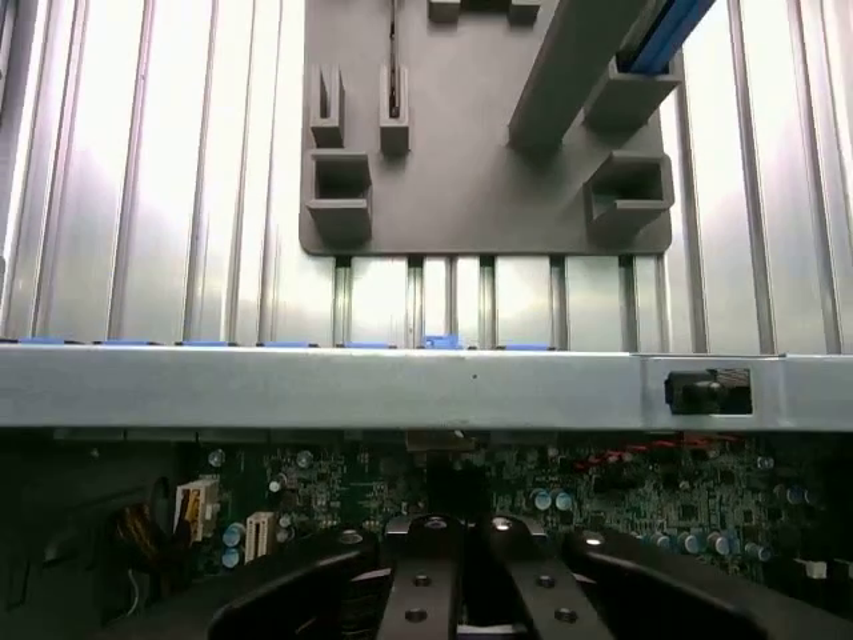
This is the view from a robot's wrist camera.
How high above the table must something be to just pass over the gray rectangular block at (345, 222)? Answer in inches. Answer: 1.7 in
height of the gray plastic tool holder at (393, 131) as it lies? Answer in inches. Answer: 1.2 in
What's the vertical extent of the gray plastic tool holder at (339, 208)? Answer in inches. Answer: 1.7 in
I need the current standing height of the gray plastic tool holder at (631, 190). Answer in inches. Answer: 1.8 in
